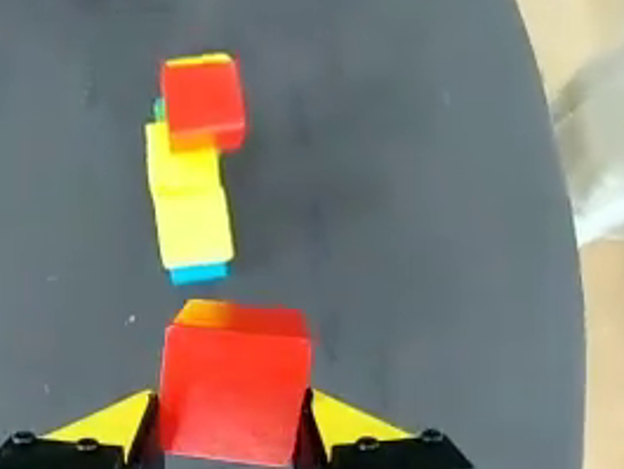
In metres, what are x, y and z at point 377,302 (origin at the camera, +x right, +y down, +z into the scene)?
(0.043, 0.044, 0.316)

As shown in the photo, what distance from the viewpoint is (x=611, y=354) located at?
124.4cm

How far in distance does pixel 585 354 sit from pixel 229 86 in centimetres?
34.4

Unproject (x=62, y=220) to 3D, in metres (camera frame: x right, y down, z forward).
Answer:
(-0.149, -0.008, 0.273)

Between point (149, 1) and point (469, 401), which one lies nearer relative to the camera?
point (149, 1)

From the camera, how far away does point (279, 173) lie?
310mm

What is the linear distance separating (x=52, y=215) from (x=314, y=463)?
0.25 meters

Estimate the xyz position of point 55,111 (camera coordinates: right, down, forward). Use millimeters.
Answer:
(-161, -78, 278)

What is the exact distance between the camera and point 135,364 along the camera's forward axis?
0.27m

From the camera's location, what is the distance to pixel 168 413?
9.4 cm

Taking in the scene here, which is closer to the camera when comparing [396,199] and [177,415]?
[177,415]

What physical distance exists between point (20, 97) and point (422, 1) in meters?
0.30

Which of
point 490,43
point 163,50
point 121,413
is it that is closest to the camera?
point 121,413

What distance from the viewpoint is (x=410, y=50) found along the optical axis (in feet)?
1.13

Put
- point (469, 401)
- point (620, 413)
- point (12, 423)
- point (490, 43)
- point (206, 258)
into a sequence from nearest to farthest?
point (206, 258), point (12, 423), point (469, 401), point (490, 43), point (620, 413)

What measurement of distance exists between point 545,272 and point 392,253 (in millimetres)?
131

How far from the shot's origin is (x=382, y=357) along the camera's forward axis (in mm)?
313

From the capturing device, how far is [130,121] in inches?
11.42

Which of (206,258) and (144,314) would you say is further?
(144,314)

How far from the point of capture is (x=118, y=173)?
0.934ft

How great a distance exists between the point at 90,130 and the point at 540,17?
4.900ft

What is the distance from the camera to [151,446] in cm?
9.2

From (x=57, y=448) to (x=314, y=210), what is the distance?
25.1 centimetres
